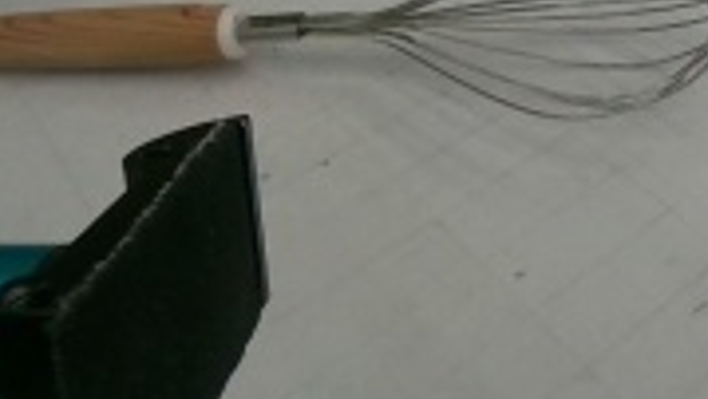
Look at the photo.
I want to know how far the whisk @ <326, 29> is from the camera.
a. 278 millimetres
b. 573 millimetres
a. 278 millimetres
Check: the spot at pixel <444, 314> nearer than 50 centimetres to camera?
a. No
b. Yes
b. Yes
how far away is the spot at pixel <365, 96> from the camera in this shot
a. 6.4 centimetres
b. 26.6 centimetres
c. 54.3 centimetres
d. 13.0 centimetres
b. 26.6 centimetres
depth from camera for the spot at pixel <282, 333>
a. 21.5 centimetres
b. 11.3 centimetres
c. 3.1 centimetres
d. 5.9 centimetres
a. 21.5 centimetres
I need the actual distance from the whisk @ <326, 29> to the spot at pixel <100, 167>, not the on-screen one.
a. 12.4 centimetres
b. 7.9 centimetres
b. 7.9 centimetres
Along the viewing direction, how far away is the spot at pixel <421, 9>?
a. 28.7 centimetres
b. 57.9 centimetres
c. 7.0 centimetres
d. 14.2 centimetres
a. 28.7 centimetres
